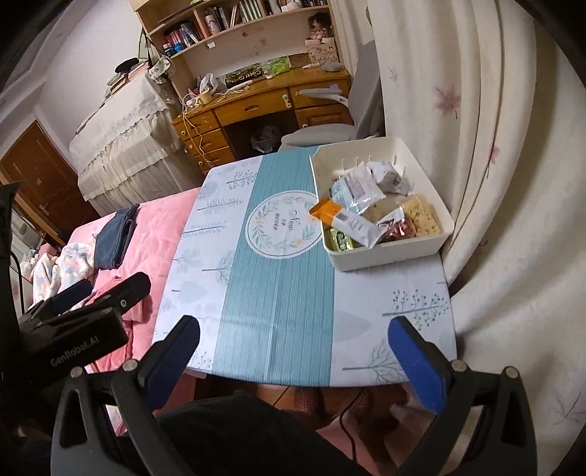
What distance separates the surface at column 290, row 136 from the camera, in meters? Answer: 0.704 m.
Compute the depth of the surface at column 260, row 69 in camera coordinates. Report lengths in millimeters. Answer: 1193 mm.
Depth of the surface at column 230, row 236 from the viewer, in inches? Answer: 21.9 in.
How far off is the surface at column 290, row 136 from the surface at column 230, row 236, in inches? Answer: 16.5 in.
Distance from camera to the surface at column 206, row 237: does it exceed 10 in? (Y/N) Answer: Y.
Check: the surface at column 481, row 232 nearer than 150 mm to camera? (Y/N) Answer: N.
